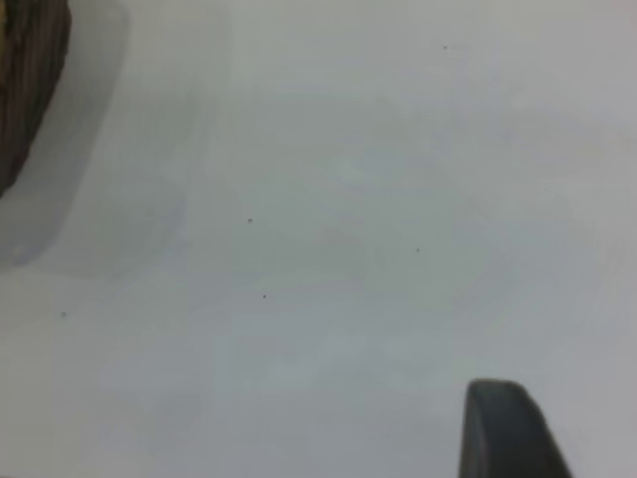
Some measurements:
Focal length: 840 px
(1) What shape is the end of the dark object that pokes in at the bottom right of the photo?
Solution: It is blunt, with rounded corners.
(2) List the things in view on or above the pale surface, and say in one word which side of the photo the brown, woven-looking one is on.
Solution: Left
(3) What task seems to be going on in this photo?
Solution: Unclear; possibly moving over a table
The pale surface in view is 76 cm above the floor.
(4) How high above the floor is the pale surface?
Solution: 76 cm
(5) Distance from camera: which is greater, the basket located at (40, 45) or the surface at (615, 247)?
Solution: The surface at (615, 247)
